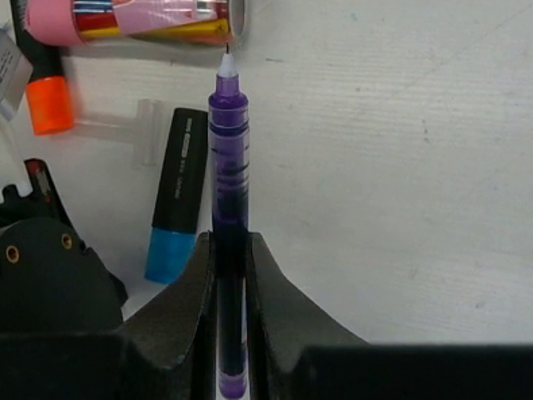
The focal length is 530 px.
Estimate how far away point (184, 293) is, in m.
0.098
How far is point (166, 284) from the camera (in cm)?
31.6
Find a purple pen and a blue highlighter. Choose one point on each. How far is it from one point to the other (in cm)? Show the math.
Purple pen: at (230, 104), depth ≈ 11.7 cm
Blue highlighter: at (184, 166), depth ≈ 31.4 cm
Difference in the image plane ≈ 3.3 cm
Depth difference = 31.4 − 11.7 = 19.7 cm
Total distance = √(difference in the image plane² + depth difference²) = √(3.3² + 19.7²) = 20.0 cm
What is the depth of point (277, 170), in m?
0.317
